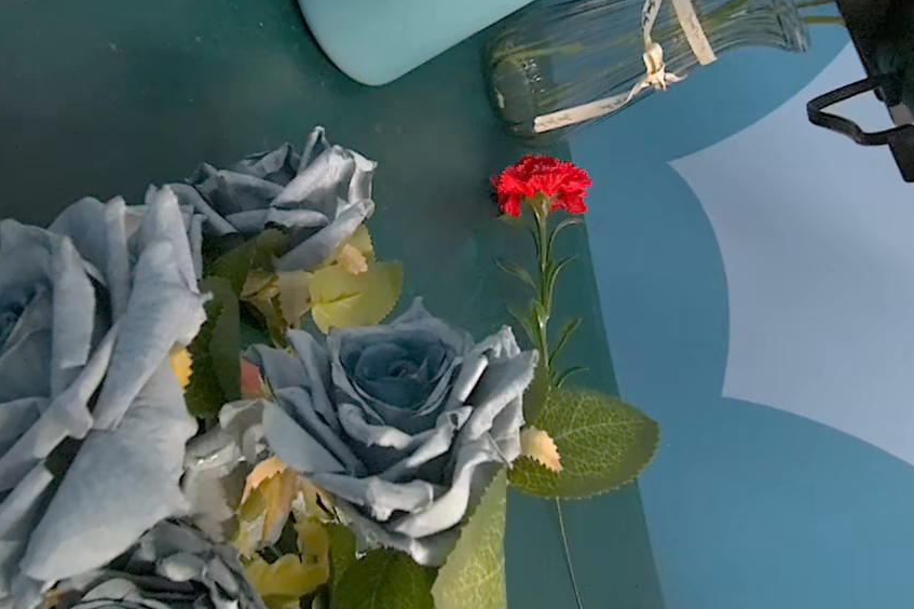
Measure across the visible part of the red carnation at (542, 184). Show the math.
True size ≈ 6.7 cm
Opposite edges: (494, 187), (590, 182)
Size in pixels = √((590 − 494)² + (187 − 182)²) = 96 px
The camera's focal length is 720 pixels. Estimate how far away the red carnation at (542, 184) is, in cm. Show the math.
Distance = focal length × true size ÷ size in pixels = 720 × 6.7 ÷ 96 = 50.2 cm
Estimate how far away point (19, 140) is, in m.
0.250
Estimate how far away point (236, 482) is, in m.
0.199
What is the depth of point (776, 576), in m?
0.626
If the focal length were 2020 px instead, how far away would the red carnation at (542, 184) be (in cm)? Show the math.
Distance = focal length × true size ÷ size in pixels = 2020 × 6.7 ÷ 96 = 141.0 cm
